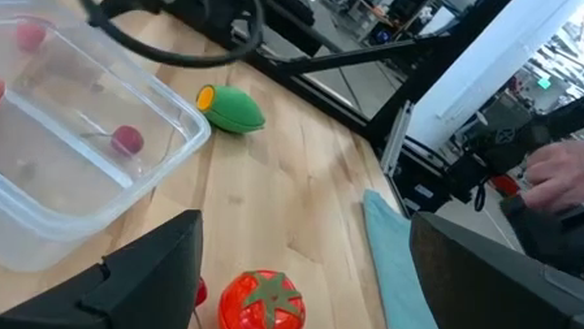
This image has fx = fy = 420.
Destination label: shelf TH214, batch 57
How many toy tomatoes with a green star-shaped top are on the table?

One

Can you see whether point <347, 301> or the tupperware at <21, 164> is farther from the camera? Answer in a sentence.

My answer is point <347, 301>.

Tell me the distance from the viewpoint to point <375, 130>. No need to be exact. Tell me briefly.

827 mm or so.

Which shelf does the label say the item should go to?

TH214

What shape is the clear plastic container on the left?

Rectangular, with rounded corners

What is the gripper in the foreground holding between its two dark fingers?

Nothing

